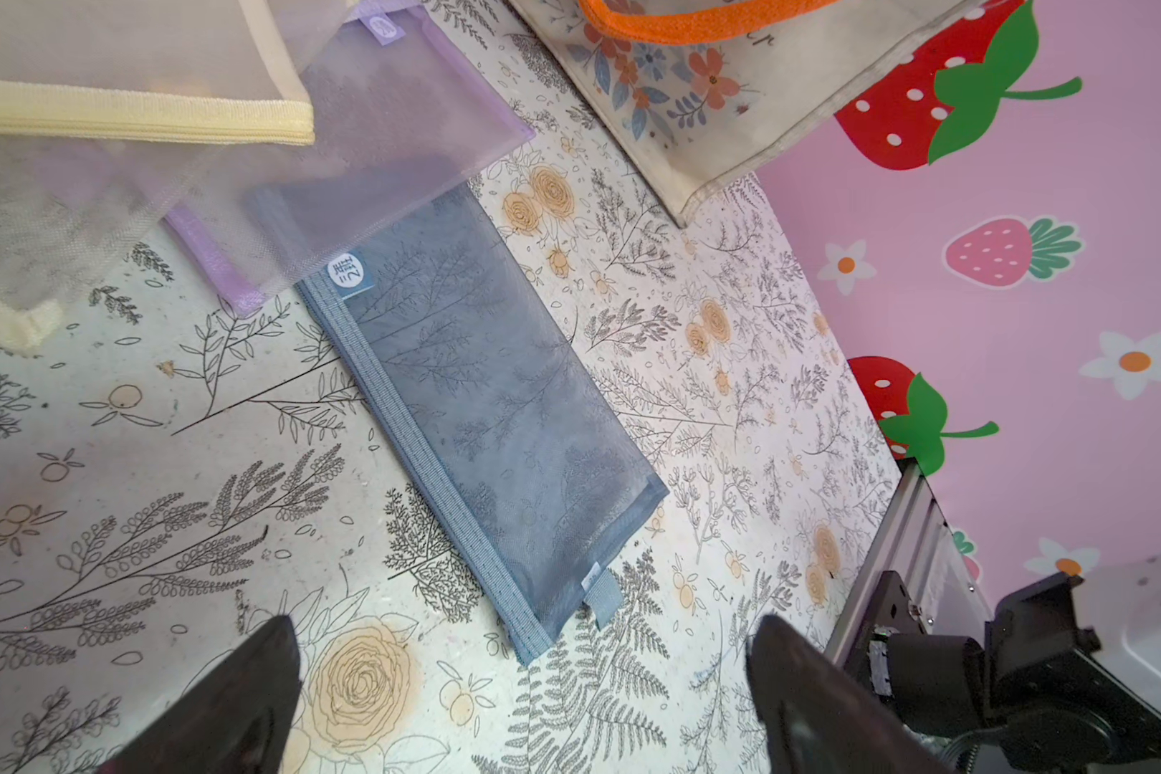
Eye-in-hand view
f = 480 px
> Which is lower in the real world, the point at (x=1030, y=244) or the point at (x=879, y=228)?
point at (x=879, y=228)
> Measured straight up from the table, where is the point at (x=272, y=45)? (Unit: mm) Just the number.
0
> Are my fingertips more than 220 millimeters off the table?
No.
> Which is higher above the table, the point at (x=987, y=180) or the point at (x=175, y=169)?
point at (x=987, y=180)
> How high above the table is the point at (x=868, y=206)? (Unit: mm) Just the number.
70
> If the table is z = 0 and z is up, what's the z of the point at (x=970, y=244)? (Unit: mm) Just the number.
130
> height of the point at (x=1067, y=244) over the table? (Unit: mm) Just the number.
189
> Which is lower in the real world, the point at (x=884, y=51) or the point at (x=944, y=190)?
point at (x=944, y=190)
